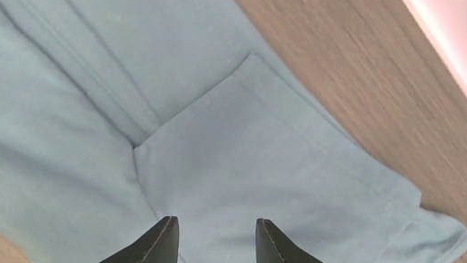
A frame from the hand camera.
> Quick one: fingertip distance to the cloth seen at [103, 104]?
approx. 15.7 centimetres
